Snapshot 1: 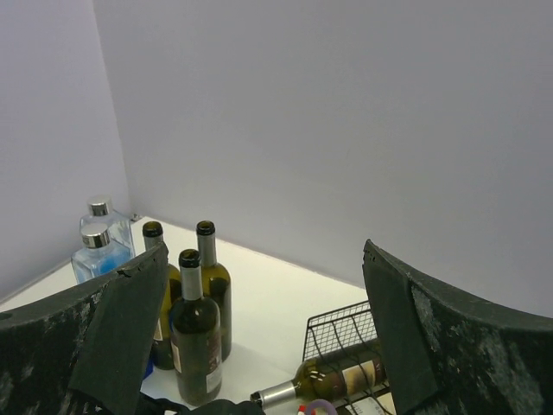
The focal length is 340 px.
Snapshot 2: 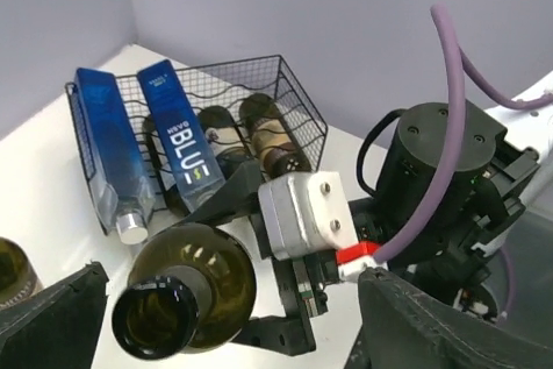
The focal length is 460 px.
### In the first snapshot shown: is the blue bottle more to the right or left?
left

